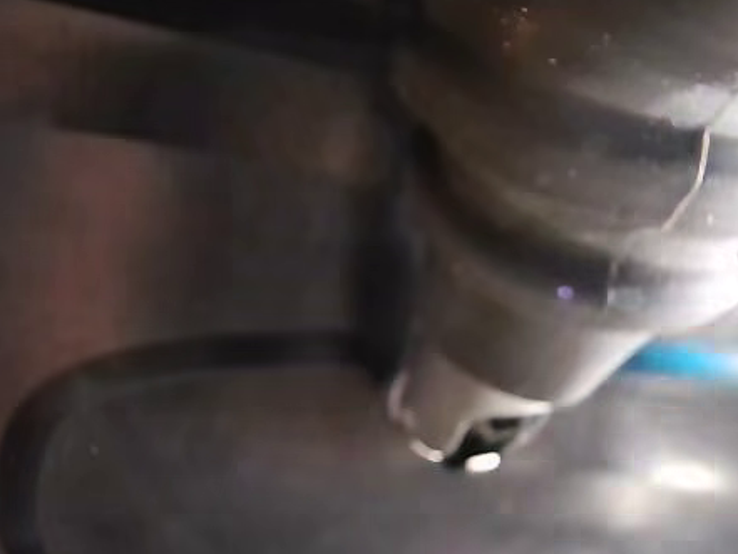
| closer one (point [194, 97], point [558, 198]) | point [558, 198] |
| point [655, 128] depth (from camera) (inches) | 2.5 |
| point [481, 106] distance from viewpoint (inches) | 2.3 |
| depth to point [231, 104] (inches) | 3.4 |
| point [112, 539] camera range (inches) | 4.3 |
| camera depth of point [392, 159] (inches) | 3.8 |
